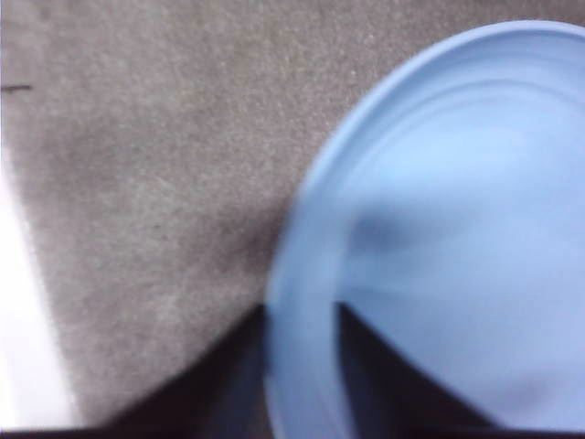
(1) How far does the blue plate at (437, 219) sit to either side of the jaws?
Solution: right 2.1 inches
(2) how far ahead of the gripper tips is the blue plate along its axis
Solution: 1.8 inches
